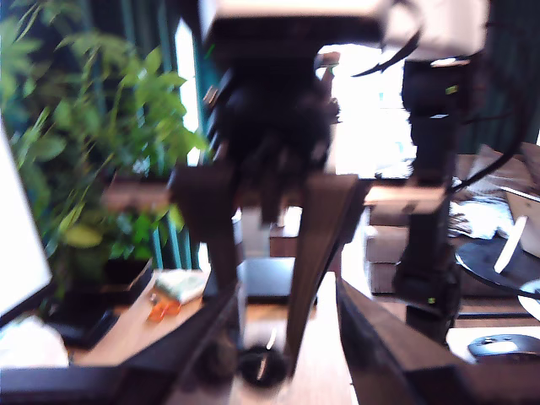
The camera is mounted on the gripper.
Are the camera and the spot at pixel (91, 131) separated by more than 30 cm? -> yes
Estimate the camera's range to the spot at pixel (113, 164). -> It's about 72.2 cm away.
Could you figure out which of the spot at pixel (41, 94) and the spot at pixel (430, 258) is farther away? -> The spot at pixel (41, 94), by depth.
